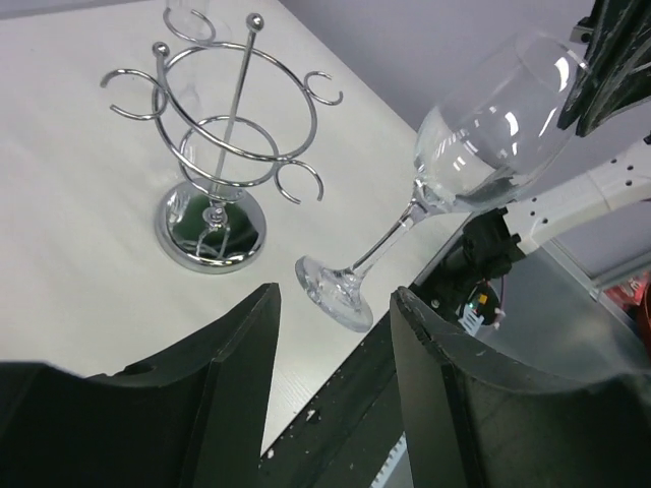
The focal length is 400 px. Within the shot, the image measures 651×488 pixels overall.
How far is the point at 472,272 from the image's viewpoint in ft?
2.032

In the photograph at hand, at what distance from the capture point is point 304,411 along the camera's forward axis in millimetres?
474

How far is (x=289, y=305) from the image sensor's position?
538 millimetres

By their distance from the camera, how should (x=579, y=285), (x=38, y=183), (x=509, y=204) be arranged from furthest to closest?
(x=579, y=285) → (x=509, y=204) → (x=38, y=183)

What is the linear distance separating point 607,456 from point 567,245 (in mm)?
945

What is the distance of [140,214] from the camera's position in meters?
0.519

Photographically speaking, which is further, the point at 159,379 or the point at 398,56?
the point at 398,56

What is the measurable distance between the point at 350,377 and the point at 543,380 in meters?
0.478

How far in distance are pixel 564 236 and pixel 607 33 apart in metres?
0.740

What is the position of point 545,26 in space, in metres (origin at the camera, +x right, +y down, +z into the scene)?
(0.370, -0.374, 0.675)

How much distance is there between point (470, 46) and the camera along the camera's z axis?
0.764 m

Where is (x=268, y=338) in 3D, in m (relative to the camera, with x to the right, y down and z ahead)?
(-0.020, 0.030, 0.126)

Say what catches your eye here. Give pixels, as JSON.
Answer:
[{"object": "glass", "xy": [478, 133]}]

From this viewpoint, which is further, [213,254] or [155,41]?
[155,41]

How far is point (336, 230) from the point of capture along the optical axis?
636 mm

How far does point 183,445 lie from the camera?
6.1 cm

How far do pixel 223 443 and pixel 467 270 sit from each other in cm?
59.4

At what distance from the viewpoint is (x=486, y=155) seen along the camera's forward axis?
0.214 m
